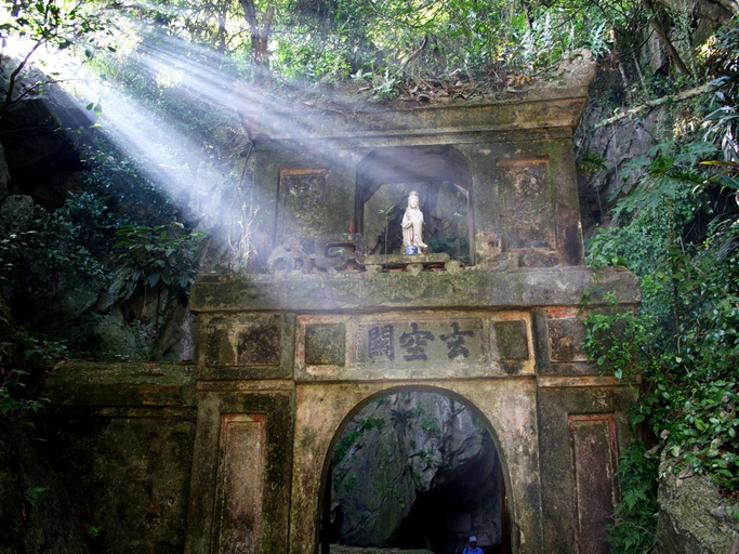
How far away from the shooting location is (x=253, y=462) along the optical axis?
5.31 meters

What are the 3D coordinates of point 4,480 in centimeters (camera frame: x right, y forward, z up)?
(-278, 462, -155)

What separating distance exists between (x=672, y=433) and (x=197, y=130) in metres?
11.2

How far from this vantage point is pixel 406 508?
526 inches

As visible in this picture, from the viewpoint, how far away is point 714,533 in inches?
153

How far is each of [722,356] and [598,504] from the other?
1.53 metres

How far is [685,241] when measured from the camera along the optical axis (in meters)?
8.90

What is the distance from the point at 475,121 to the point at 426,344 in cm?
250

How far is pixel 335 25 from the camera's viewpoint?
1202cm

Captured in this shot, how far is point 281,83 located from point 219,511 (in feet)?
14.9

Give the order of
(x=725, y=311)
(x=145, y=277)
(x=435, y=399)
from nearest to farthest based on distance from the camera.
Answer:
1. (x=725, y=311)
2. (x=145, y=277)
3. (x=435, y=399)

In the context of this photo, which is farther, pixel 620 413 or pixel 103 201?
pixel 103 201

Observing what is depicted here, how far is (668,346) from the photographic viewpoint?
6832mm

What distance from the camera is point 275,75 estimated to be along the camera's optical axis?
24.5ft

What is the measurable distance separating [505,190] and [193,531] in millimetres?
4394

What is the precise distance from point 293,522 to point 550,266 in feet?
10.9

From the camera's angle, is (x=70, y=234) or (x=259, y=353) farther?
(x=70, y=234)

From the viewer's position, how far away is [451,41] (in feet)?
28.8

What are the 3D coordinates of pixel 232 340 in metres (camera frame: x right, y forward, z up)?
(-1.27, 5.59, -0.58)

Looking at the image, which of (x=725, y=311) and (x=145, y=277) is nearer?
(x=725, y=311)

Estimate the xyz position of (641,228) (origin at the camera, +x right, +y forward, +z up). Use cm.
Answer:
(405, 900, 72)

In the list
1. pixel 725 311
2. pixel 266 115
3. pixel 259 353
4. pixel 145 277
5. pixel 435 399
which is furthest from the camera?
pixel 435 399

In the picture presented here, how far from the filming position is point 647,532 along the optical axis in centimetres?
458
